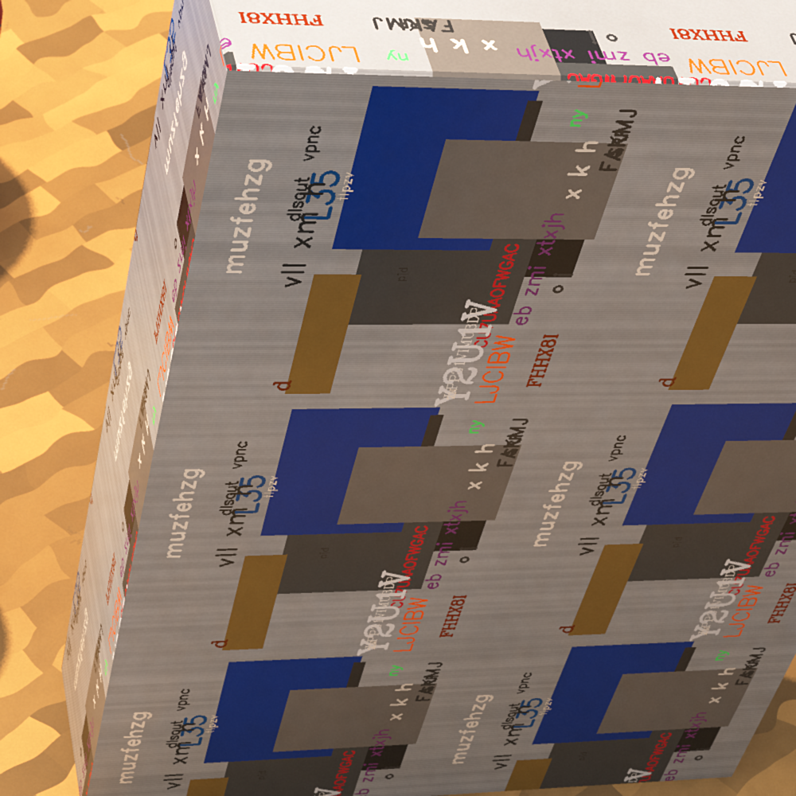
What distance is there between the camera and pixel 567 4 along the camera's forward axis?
1.673ft

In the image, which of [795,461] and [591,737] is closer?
[795,461]

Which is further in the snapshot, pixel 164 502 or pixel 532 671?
pixel 532 671

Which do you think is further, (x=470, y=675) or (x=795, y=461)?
(x=470, y=675)

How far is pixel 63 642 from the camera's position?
696 mm

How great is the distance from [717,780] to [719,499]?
0.136 m

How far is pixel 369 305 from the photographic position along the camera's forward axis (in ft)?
1.733

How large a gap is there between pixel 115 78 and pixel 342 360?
37.8 centimetres

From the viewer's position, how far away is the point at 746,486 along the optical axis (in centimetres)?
60.7

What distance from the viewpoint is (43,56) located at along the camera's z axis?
888 millimetres

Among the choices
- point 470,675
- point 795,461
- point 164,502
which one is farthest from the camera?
point 470,675

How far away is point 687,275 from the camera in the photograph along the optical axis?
1.782ft

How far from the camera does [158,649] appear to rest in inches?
23.81

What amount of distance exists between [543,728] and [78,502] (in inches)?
6.62

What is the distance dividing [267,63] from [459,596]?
19.1 centimetres

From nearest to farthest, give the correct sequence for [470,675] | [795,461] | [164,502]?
[164,502], [795,461], [470,675]

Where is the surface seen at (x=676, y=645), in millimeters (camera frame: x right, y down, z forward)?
(78, 69, 654)

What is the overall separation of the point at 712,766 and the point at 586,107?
0.275 metres

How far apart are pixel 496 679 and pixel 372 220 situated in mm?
183

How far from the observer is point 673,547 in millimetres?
619

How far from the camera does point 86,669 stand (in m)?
0.645

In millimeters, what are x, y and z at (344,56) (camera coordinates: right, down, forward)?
(-11, -70, 480)

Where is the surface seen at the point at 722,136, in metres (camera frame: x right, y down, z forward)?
(0.071, -0.057, 0.513)
